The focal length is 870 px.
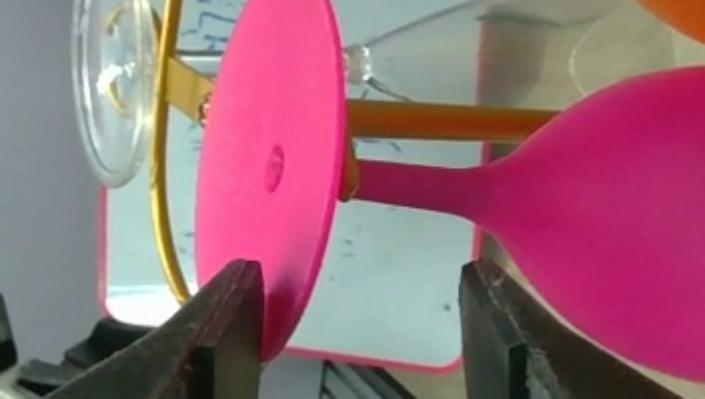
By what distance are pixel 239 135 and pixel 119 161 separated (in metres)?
0.09

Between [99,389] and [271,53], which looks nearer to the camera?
[99,389]

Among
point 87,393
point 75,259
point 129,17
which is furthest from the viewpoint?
point 75,259

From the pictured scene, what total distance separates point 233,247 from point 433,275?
484 mm

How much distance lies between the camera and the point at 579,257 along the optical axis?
187 millimetres

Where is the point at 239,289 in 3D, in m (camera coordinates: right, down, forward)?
(-0.016, 0.013, 0.124)

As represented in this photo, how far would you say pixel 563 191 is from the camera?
0.18 m

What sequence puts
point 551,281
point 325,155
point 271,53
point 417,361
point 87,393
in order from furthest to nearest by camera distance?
point 417,361 → point 551,281 → point 271,53 → point 325,155 → point 87,393

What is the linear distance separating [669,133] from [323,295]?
491 millimetres

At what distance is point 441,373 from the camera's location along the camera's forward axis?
721 millimetres

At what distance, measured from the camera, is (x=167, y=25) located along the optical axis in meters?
0.23

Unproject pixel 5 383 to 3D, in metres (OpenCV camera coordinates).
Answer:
(-0.174, 0.092, 0.440)

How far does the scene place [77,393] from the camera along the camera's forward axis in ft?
0.29

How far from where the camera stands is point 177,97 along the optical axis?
0.755 feet

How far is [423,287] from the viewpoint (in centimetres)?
64.6

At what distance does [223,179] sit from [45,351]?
64.3 cm

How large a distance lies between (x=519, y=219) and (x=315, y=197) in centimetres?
6.3

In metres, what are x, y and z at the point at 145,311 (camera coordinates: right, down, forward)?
(-0.163, 0.088, 0.690)

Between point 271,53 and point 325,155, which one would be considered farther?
point 271,53

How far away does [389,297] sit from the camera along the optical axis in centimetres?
65.2

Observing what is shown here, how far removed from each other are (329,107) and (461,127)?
0.10 m

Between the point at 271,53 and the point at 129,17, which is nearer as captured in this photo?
the point at 271,53

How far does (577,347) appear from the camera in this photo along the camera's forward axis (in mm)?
100
